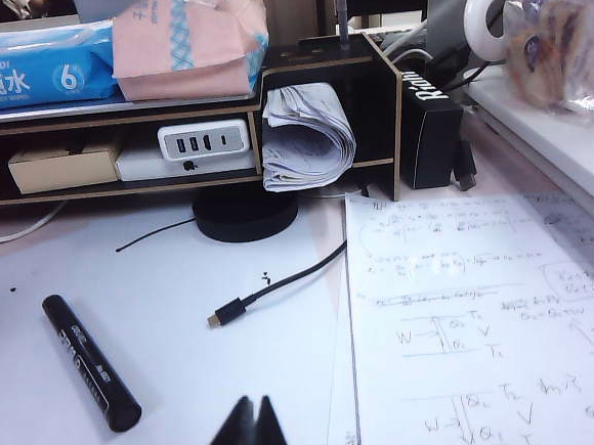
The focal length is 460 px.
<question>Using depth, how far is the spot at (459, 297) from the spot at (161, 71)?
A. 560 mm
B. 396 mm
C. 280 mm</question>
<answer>C.</answer>
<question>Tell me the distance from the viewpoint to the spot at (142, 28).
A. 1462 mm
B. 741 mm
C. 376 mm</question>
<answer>C.</answer>
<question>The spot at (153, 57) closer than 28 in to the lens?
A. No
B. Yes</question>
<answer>B.</answer>
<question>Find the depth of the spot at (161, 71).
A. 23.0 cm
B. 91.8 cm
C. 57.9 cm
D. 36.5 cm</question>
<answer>D.</answer>
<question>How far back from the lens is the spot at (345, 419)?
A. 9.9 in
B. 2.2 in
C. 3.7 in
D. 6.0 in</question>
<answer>A.</answer>
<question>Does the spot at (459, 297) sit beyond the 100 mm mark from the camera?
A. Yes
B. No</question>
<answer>A.</answer>
